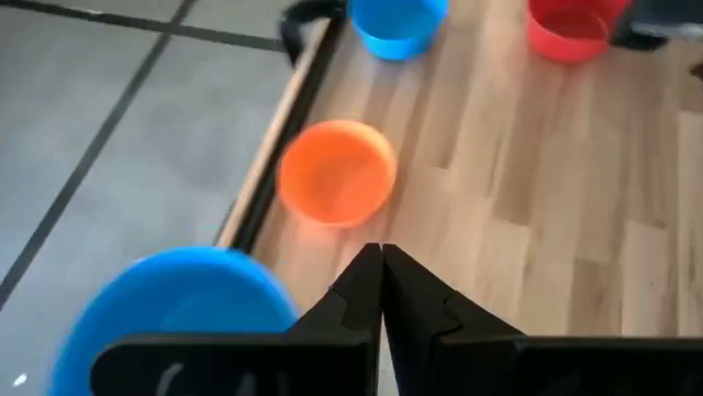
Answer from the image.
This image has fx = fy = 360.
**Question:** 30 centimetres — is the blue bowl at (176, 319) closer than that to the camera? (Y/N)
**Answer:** Y

